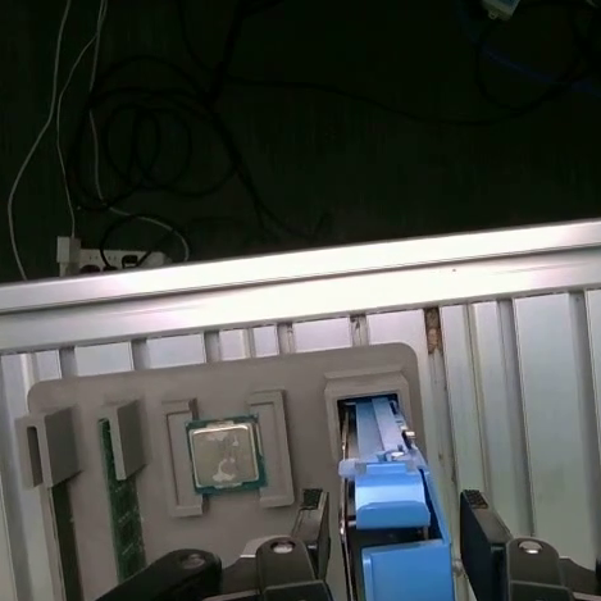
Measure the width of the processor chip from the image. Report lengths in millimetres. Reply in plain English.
The processor chip: about 35 millimeters.
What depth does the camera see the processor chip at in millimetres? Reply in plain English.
Around 255 millimeters.
